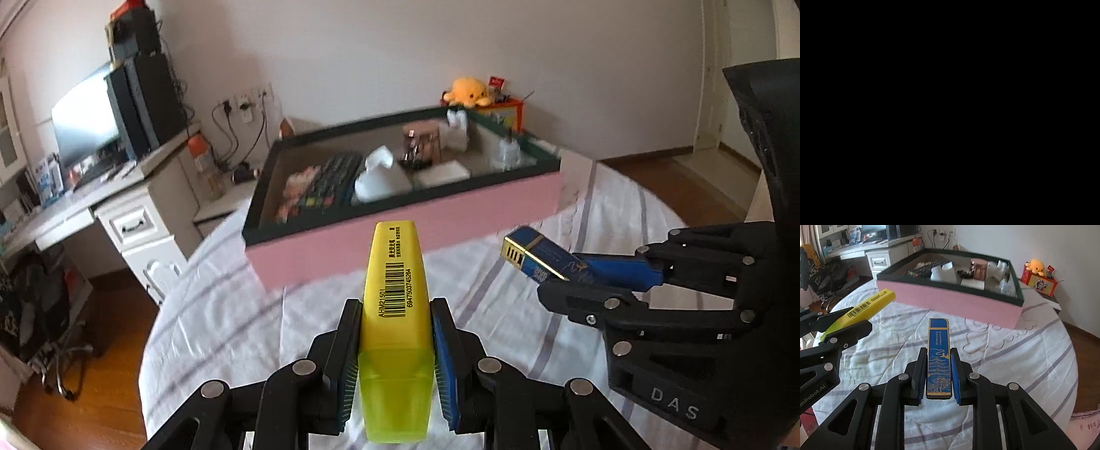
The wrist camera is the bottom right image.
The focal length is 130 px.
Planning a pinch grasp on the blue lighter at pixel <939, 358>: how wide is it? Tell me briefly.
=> The blue lighter at pixel <939, 358> is roughly 0.7 in across.
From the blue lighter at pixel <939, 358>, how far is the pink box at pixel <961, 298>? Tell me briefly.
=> The blue lighter at pixel <939, 358> and the pink box at pixel <961, 298> are 4.8 in apart.
